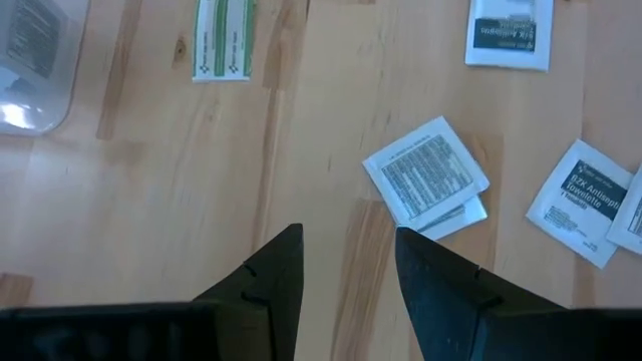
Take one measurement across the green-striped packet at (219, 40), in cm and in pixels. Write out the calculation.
True size ≈ 4.0 cm
Endpoints: (195, 40), (253, 41)
Size in pixels = √((253 - 195)² + (41 - 40)²) = 58 px
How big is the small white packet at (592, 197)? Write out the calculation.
True size ≈ 5.5 cm
Endpoints: (563, 242), (614, 164)
Size in pixels = √((614 - 563)² + (242 - 164)²) = 93 px
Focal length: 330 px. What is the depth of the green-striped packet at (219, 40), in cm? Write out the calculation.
Distance = focal length × true size / size in pixels = 330 × 4.0 / 58 = 22.8 cm
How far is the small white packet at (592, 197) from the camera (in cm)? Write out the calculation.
Distance = focal length × true size / size in pixels = 330 × 5.5 / 93 = 19.5 cm
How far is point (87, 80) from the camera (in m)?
0.222
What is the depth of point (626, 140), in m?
0.188
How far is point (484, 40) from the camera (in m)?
0.201
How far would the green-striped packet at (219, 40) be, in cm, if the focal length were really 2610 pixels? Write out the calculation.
Distance = focal length × true size / size in pixels = 2610 × 4.0 / 58 = 180.0 cm
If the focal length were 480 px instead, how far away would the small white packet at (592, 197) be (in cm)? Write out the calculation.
Distance = focal length × true size / size in pixels = 480 × 5.5 / 93 = 28.4 cm
